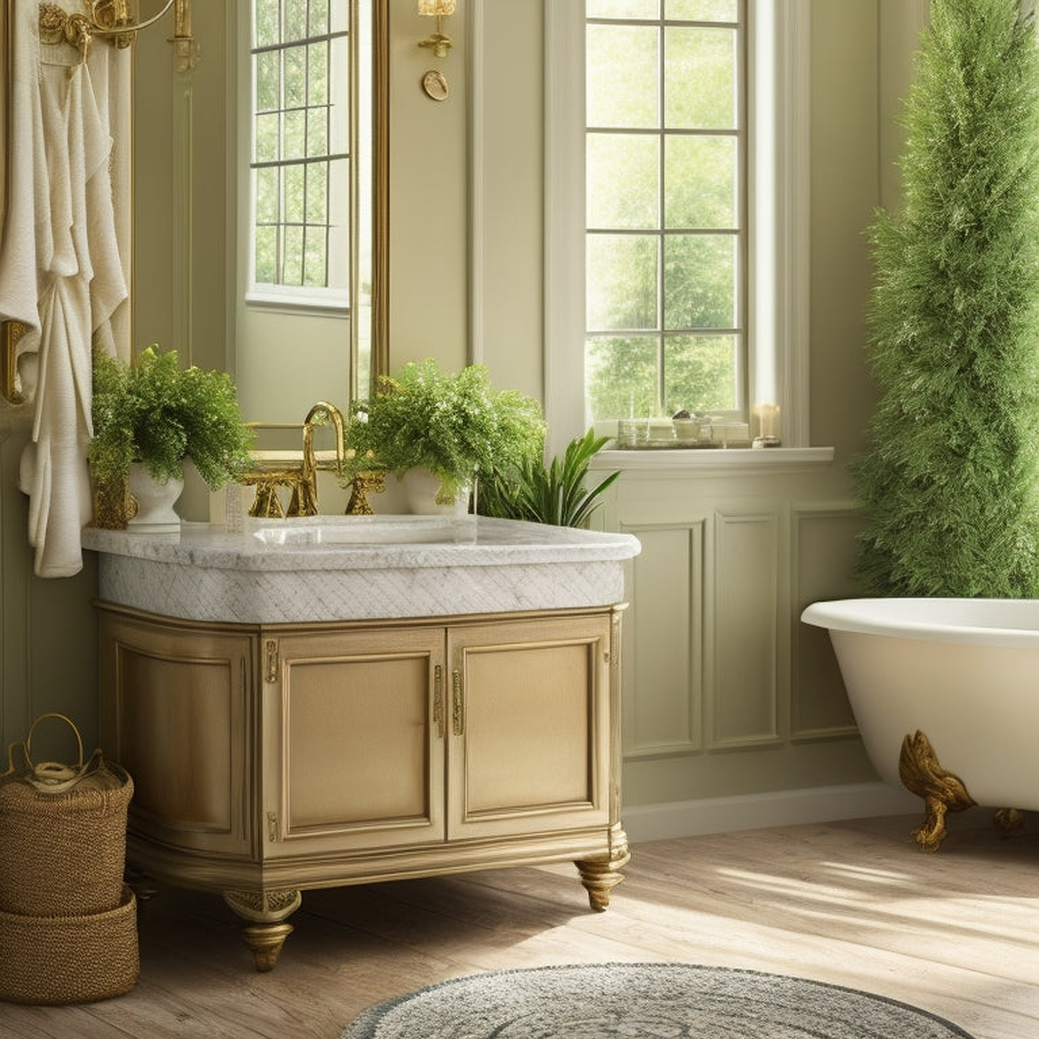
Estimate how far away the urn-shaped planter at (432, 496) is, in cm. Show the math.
Endpoints: (403, 489), (471, 489)
Physical size ≈ 16.4 cm
Size in the image = 471 - 403 = 68 px
Focal length ≈ 1690 px
Depth = focal length * physical size / size in the image = 1690 * 16.4 / 68 = 407.6 cm
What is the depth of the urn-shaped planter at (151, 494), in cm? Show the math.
Endpoints: (143, 464), (143, 533)
Physical size ≈ 15.3 cm
Size in the image = 533 - 464 = 69 px
Depth = focal length * physical size / size in the image = 1690 * 15.3 / 69 = 374.7 cm
